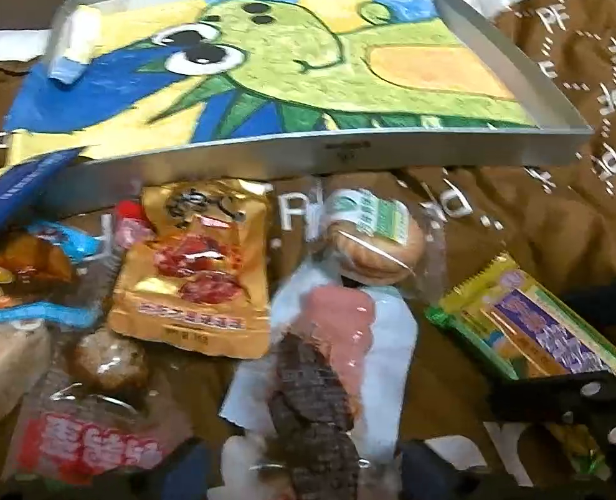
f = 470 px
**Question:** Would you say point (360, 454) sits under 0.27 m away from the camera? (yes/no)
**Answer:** Yes

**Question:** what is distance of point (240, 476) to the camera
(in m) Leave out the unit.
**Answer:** 0.143

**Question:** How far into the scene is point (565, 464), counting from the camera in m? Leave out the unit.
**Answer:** 0.148

